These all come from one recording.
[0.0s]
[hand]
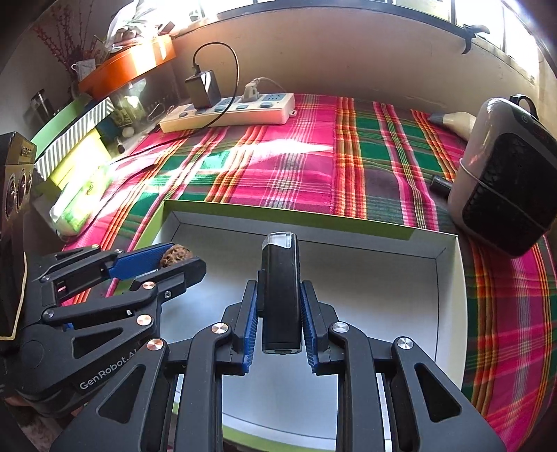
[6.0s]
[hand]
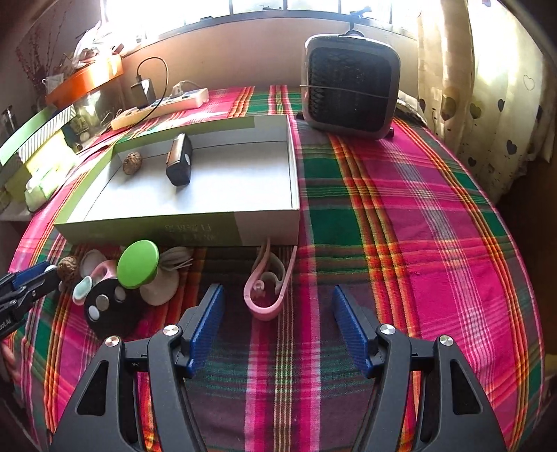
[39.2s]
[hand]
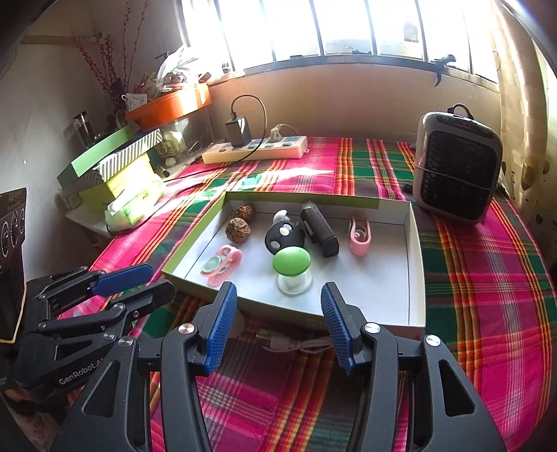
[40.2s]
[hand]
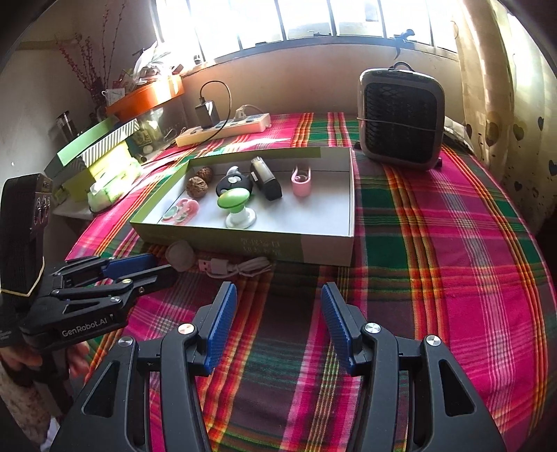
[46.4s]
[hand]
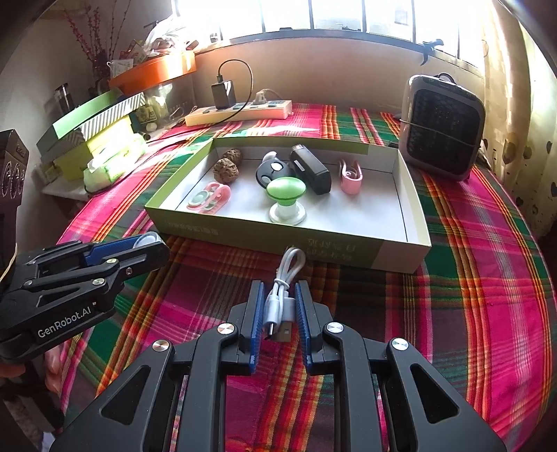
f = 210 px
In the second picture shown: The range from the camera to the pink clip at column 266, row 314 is 11.0 cm.
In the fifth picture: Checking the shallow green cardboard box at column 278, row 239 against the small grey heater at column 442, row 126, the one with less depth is the shallow green cardboard box.
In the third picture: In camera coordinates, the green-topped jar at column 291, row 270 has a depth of 17.7 cm.
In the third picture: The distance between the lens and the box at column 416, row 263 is 16.1 cm.
